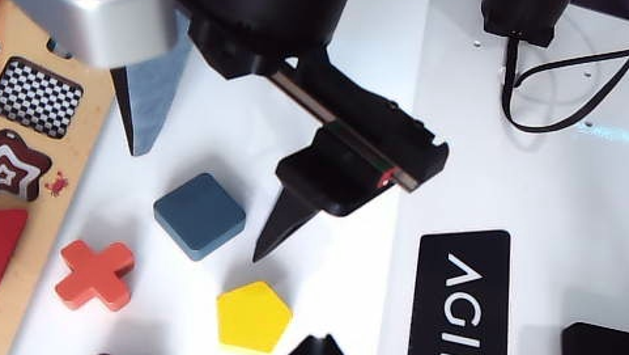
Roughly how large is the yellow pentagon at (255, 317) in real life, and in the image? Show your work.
Physical size ≈ 4.3 cm
Endpoints: (219, 317), (290, 317)
Size in pixels = 290 − 219 = 71 px
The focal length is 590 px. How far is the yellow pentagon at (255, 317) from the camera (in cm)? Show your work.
Distance from the camera = focal length × physical size / size in pixels = 590 × 4.3 / 71 = 35.7 cm
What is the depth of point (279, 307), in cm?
36.8
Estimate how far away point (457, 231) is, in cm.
52.3
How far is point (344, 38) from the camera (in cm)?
50.4
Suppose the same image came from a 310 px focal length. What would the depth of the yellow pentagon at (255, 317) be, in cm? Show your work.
Distance from the camera = focal length × physical size / size in pixels = 310 × 4.3 / 71 = 18.8 cm
